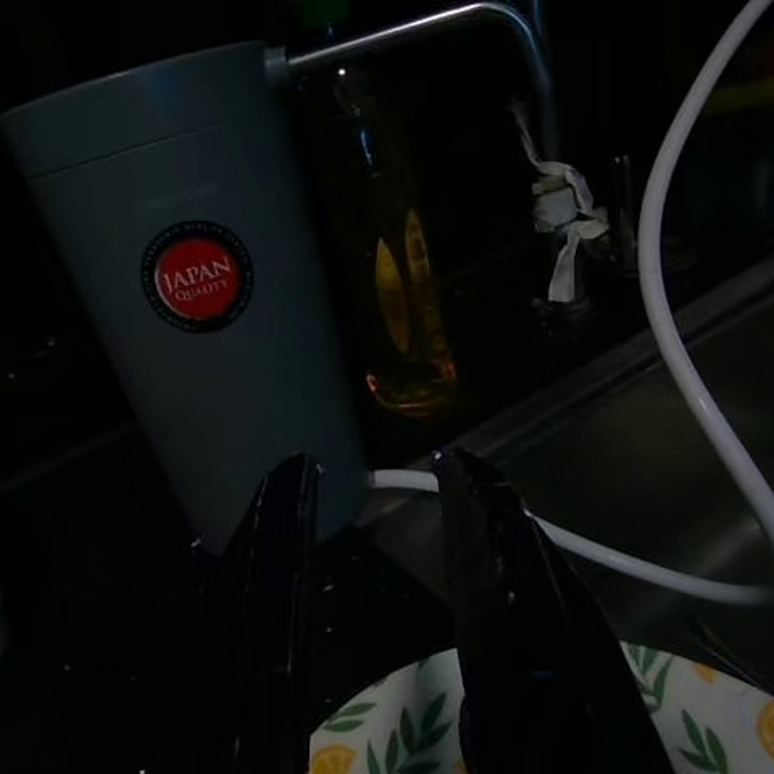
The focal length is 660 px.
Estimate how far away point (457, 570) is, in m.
0.087
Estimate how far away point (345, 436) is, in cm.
34.1
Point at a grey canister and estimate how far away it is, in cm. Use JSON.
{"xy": [189, 291], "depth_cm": 26.8}
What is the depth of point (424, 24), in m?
0.255
